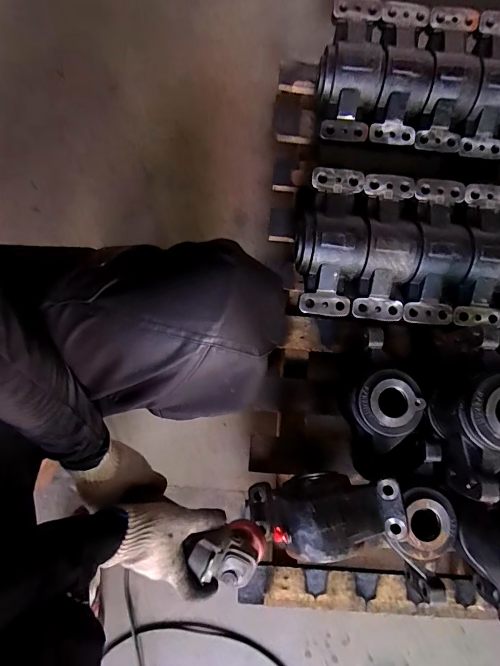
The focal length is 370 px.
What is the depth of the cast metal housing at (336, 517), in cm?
56.0
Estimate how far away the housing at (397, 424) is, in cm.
60.3
